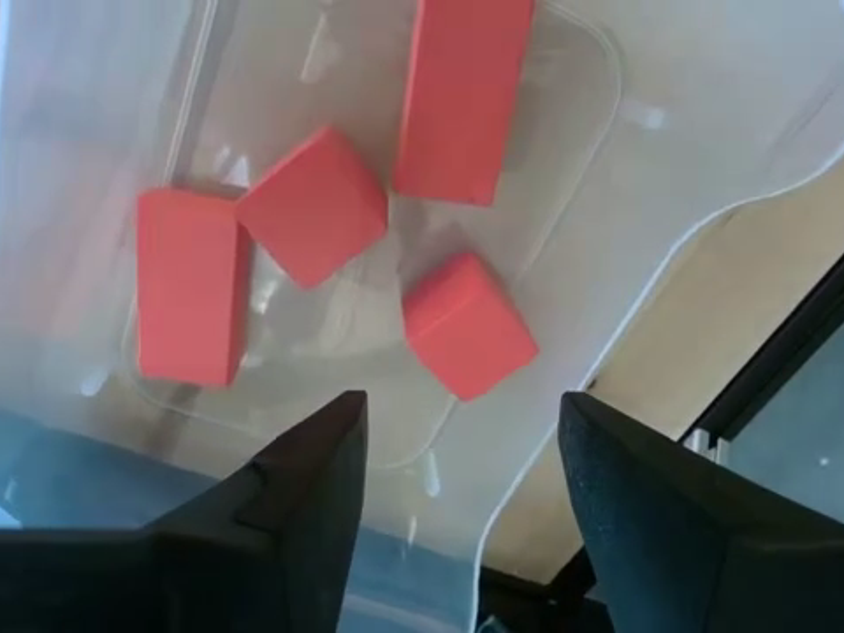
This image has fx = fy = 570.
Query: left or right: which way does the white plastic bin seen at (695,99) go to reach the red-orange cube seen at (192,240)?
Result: left
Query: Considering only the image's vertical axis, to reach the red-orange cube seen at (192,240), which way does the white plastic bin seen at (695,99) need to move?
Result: down
